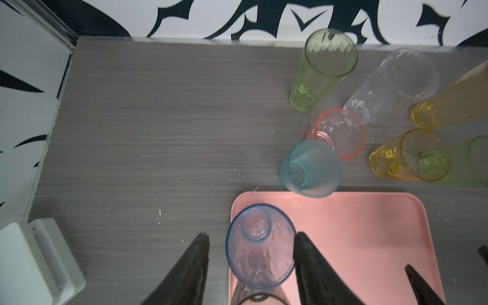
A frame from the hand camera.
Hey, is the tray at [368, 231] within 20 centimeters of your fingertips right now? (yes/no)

no

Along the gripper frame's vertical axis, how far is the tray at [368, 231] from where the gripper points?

down by 20.2 centimeters

